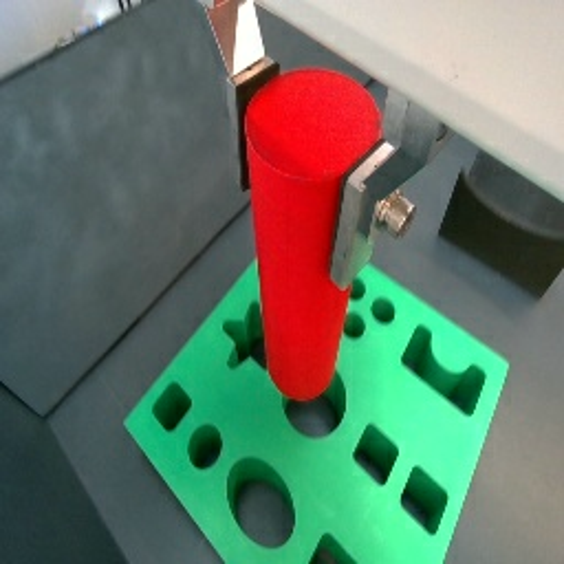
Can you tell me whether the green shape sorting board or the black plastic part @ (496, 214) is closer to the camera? green shape sorting board
